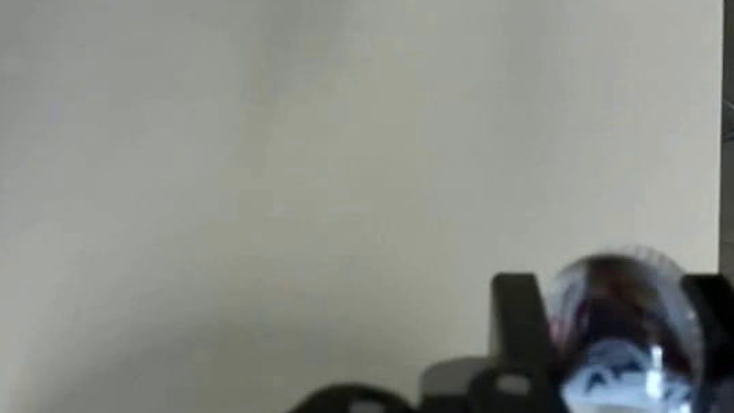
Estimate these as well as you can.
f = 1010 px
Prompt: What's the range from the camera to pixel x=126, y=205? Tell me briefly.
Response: Around 12.5in.

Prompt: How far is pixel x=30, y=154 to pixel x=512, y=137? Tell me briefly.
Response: Roughly 6.2in.

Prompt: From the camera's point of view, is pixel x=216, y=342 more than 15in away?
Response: No.

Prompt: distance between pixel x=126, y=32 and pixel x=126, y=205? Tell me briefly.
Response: Roughly 2.5in.

